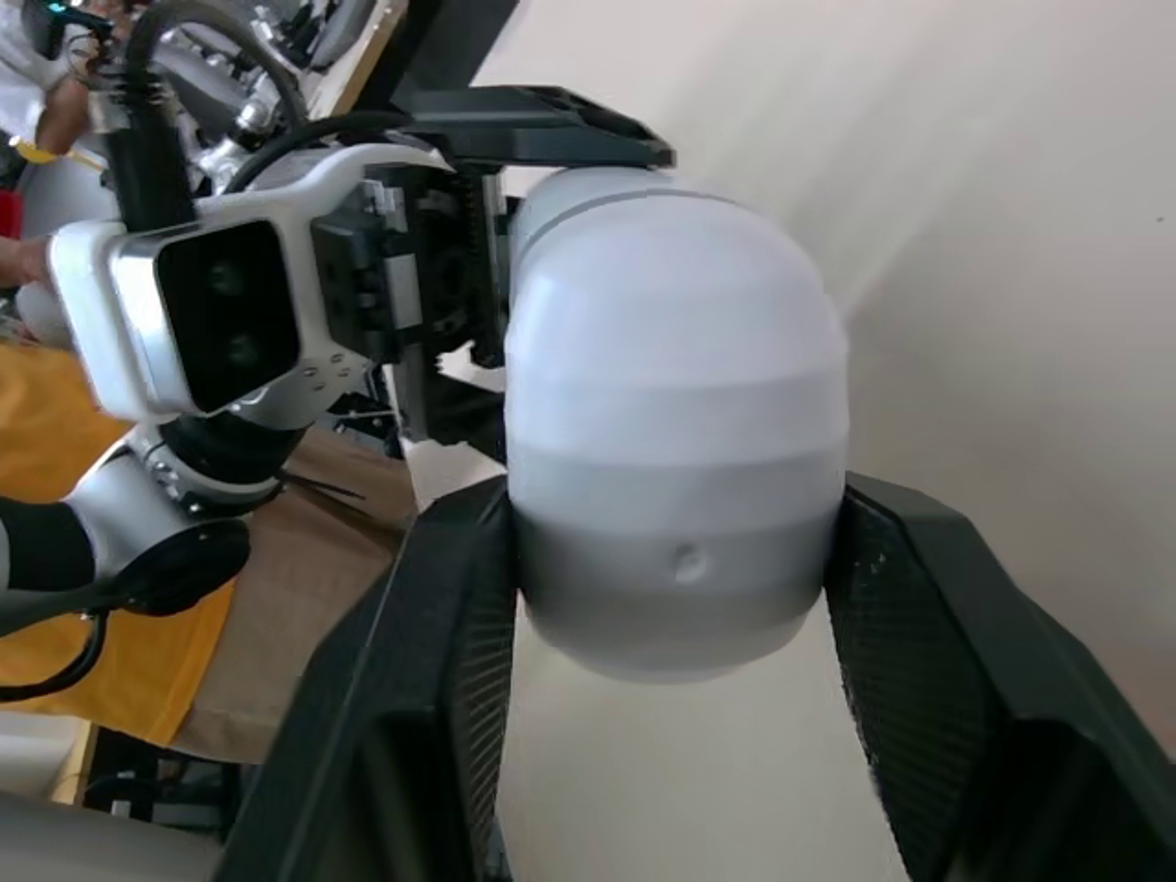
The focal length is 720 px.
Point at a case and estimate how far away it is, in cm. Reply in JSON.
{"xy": [678, 462], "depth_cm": 7.7}
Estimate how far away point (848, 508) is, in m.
0.085
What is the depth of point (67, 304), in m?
0.155
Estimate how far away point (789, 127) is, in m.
0.268
